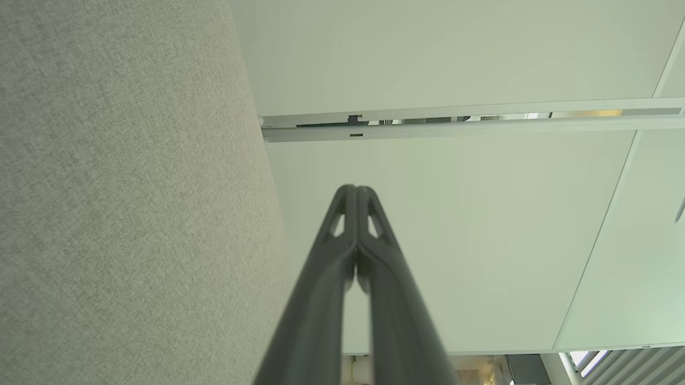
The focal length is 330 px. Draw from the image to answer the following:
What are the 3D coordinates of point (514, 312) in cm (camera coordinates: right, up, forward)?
(62.3, -43.5, 116.1)

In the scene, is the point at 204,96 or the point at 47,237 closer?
the point at 47,237

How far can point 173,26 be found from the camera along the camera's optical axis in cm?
24.2

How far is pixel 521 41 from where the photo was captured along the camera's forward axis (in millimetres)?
701

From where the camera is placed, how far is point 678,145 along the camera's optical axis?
804mm

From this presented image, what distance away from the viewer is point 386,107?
80.6cm

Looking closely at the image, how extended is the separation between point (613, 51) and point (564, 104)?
0.15m

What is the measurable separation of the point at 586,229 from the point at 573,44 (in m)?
0.56

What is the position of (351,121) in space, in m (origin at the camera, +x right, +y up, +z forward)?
(0.023, 0.188, 0.833)

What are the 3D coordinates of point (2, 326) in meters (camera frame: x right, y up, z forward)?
(-0.149, -0.059, 0.134)

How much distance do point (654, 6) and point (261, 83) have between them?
90.6 cm

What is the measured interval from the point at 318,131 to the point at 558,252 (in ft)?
2.77

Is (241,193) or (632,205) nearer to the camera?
(241,193)

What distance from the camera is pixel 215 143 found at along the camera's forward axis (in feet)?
1.01

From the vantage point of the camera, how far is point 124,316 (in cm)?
20.0

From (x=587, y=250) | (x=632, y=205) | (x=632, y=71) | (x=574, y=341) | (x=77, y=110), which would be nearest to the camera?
(x=77, y=110)

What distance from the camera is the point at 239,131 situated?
369mm

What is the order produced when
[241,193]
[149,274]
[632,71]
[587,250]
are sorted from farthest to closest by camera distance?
[587,250]
[632,71]
[241,193]
[149,274]

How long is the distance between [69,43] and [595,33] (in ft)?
3.04

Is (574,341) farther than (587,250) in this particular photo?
Yes

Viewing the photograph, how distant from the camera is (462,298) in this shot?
45.19 inches

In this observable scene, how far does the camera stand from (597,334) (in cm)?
117.9

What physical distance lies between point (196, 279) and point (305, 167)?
655mm
